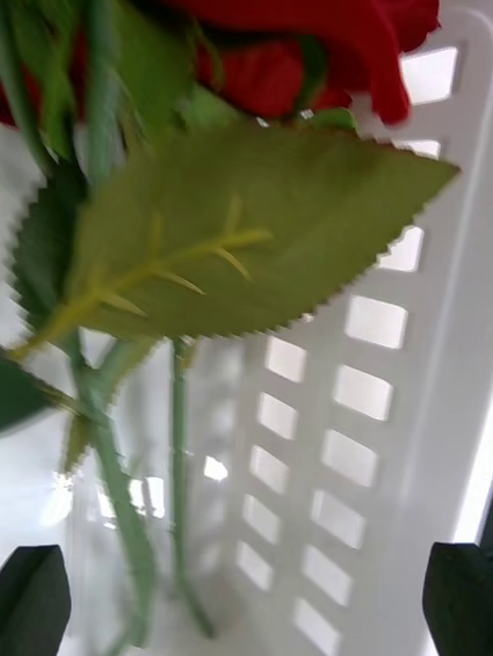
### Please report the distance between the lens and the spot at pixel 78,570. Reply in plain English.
It's 7.3 inches away.

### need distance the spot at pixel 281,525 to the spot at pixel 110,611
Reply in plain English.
Straight line: 3.4 inches.

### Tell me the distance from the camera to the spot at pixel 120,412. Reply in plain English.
Its depth is about 7.0 inches.

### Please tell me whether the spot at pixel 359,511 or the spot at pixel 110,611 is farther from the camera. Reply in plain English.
The spot at pixel 110,611, I'd say.

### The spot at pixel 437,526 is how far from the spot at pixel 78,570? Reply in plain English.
I get 5.6 inches.

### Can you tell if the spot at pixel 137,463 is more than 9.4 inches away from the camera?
No

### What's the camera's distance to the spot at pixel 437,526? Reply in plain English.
Roughly 5.6 inches from the viewpoint.

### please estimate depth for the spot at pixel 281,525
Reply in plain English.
8.1 inches.

